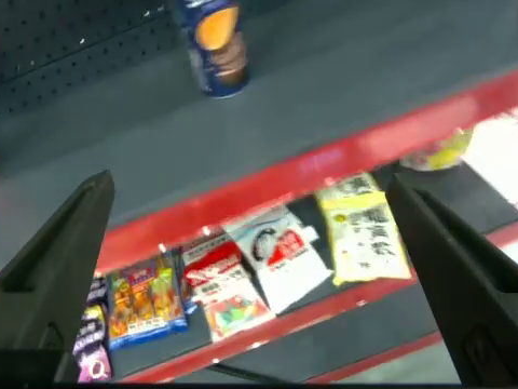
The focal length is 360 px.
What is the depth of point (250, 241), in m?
0.72
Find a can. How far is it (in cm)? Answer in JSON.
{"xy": [208, 22], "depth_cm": 35.8}
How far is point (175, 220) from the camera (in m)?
0.35
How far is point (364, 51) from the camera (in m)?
0.41
